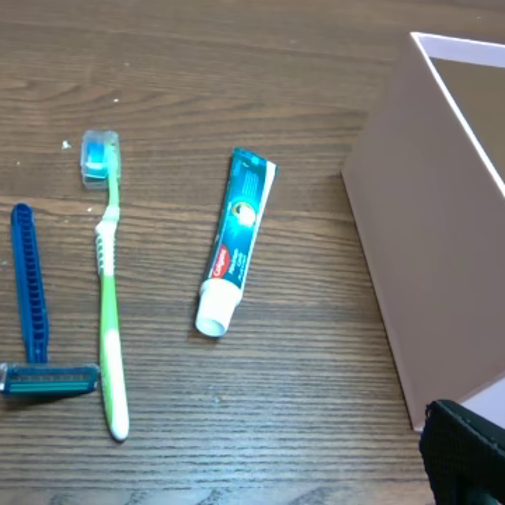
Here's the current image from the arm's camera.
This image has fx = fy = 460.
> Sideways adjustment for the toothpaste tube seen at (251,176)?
3.1 cm to the right.
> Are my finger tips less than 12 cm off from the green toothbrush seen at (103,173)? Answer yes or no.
No.
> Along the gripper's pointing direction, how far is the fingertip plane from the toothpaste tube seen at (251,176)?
21.5 cm.
